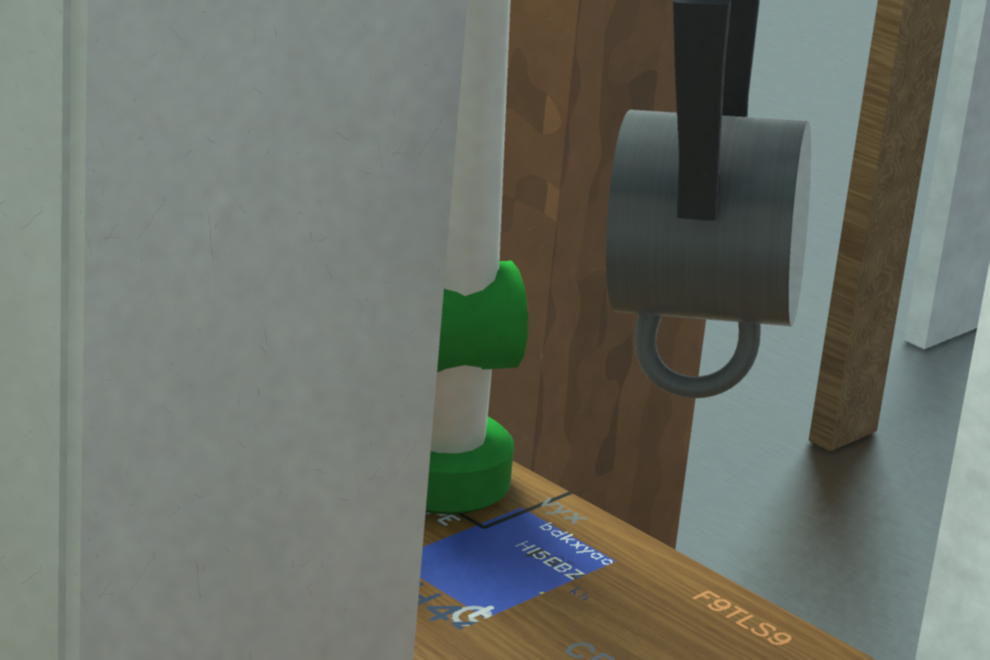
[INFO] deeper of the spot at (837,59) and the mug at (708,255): the spot at (837,59)
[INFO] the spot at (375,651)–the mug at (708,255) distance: 23.6 centimeters
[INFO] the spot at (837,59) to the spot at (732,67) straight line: 446.0 centimeters
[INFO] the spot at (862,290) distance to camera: 344.3 centimeters
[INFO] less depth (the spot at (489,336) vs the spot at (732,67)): the spot at (732,67)
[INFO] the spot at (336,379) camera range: 95.8 centimeters
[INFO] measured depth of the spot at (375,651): 104.5 centimeters
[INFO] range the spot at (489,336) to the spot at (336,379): 43.9 centimeters
